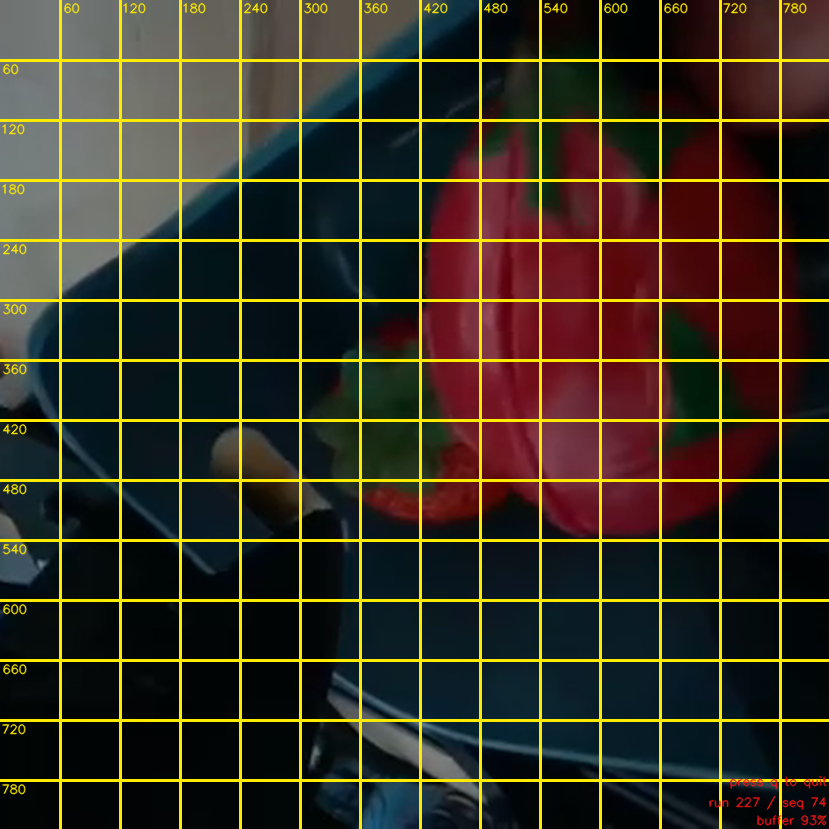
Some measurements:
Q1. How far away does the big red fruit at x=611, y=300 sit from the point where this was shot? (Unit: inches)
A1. It's roughly 3.1 inches from the lens.

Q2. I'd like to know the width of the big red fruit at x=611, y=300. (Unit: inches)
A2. I'd put it at 1.8 inches.

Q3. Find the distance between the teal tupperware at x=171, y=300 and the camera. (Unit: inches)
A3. The camera is 4.8 inches from the teal tupperware at x=171, y=300.

